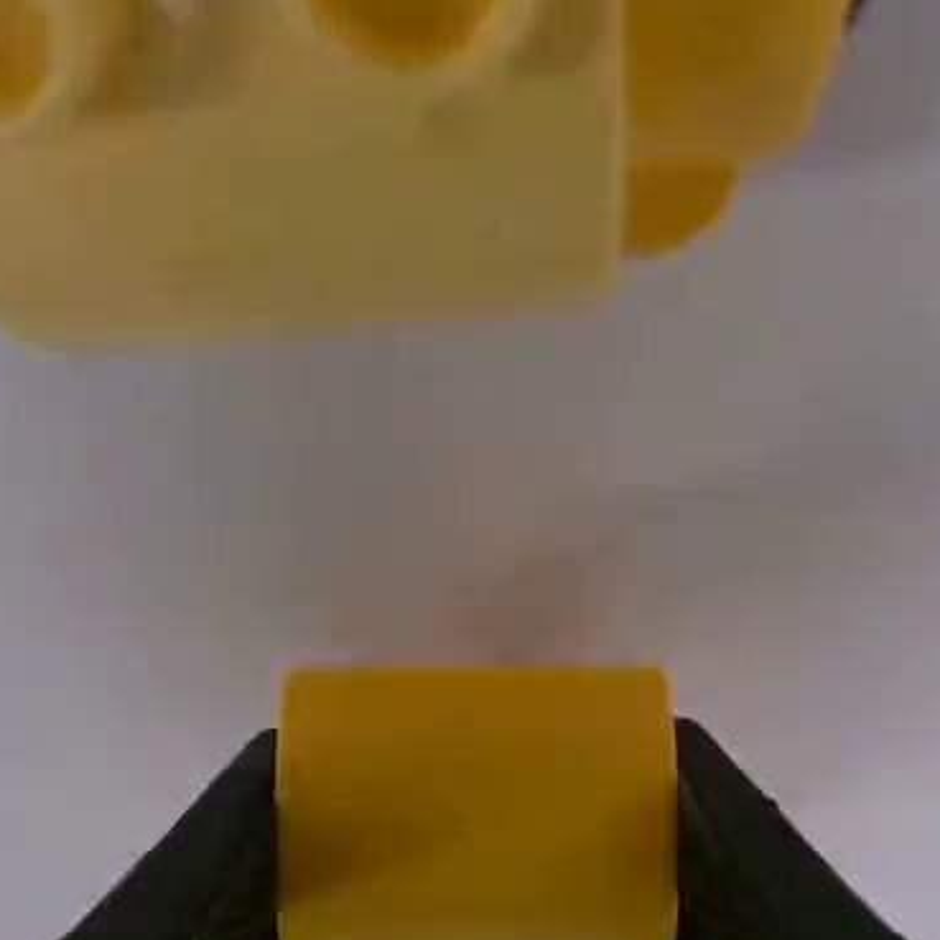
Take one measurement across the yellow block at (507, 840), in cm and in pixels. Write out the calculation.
Actual span ≈ 3.1 cm
Edges: (278, 840), (676, 840)
Span in pixels = 676 − 278 = 398 px
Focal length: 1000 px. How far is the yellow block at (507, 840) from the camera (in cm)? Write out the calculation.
Depth = focal length × actual span / span in pixels = 1000 × 3.1 / 398 = 7.8 cm
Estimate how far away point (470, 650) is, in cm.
11.6
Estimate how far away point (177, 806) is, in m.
0.13
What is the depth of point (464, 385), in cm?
9.4
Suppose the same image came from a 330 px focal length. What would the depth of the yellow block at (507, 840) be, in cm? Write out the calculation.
Depth = focal length × actual span / span in pixels = 330 × 3.1 / 398 = 2.6 cm
